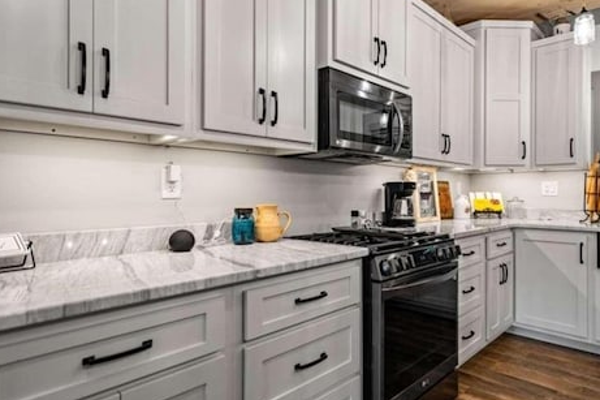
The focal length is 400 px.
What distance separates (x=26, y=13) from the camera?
48.4 inches

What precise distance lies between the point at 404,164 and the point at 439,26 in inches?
41.5

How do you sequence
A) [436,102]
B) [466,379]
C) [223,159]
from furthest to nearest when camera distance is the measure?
[436,102], [466,379], [223,159]

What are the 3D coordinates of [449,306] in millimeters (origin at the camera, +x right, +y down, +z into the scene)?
(836, 594, 2158)

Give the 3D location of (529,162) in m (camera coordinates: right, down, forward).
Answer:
(2.00, -0.33, 3.32)

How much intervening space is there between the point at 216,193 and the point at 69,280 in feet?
2.84

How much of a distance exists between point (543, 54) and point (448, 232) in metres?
2.11

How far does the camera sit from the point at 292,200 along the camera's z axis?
230 centimetres

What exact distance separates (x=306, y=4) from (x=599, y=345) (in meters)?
2.97

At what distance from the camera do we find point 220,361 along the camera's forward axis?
1250 mm

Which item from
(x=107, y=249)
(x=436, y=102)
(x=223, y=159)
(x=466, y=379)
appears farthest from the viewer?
(x=436, y=102)

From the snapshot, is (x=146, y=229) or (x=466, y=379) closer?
(x=146, y=229)

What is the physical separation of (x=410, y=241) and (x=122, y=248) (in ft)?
4.18

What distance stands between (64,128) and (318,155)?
45.3 inches

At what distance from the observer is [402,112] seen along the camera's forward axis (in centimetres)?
238

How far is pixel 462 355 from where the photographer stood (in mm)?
2399

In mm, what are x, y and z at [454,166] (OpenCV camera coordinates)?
(1275, -277, 3184)

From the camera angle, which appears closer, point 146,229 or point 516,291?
point 146,229

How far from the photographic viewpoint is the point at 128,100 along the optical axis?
141cm

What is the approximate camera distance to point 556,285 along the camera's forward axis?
111 inches

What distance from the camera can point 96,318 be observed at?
101 centimetres

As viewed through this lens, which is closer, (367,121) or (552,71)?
(367,121)

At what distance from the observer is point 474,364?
260cm
